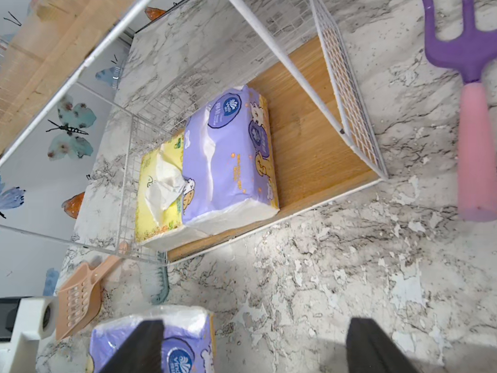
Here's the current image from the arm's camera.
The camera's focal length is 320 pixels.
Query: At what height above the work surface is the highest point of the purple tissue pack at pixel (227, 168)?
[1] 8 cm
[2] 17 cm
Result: 1
